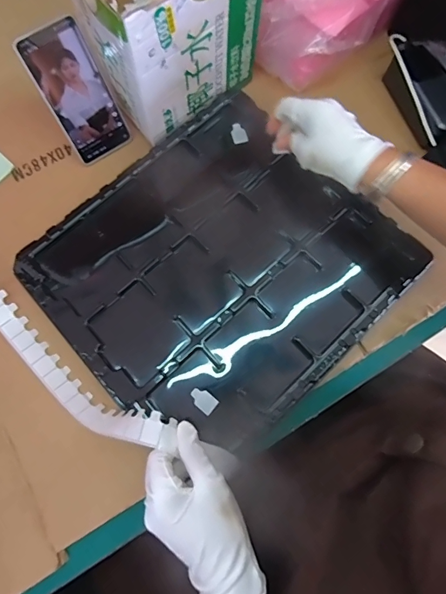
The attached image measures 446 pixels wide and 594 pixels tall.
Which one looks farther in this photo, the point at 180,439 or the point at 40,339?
the point at 40,339

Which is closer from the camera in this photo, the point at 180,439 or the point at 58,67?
the point at 180,439

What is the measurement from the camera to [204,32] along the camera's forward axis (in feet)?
1.410

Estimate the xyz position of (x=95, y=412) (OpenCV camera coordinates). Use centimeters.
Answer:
(-14.2, 12.7, 46.7)

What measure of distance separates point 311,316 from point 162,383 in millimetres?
180

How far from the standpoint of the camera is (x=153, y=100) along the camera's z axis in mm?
456

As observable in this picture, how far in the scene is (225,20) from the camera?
43.6 cm

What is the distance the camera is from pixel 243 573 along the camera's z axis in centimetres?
36.7

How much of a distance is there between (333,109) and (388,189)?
10.2 centimetres

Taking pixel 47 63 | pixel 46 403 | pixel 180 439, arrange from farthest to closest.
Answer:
pixel 46 403
pixel 47 63
pixel 180 439

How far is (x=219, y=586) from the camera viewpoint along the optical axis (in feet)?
1.210

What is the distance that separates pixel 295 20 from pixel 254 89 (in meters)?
0.098

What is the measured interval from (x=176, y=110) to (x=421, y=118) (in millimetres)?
317

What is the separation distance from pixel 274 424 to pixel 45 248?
12.88 inches

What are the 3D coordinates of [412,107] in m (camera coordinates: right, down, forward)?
(0.248, -0.251, 0.537)

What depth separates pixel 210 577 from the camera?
1.226 feet

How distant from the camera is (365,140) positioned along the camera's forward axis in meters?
0.425

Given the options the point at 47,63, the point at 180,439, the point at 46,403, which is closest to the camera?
the point at 180,439

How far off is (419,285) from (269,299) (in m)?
0.188

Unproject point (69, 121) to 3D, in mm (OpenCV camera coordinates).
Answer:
(-194, -223, 493)

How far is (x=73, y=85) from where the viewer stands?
0.471 metres

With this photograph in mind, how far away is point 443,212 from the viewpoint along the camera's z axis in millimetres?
396
